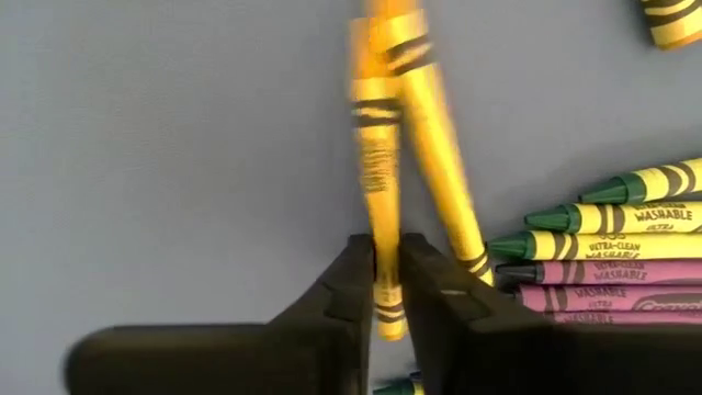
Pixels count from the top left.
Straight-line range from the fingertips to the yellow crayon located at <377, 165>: 1.5 inches.
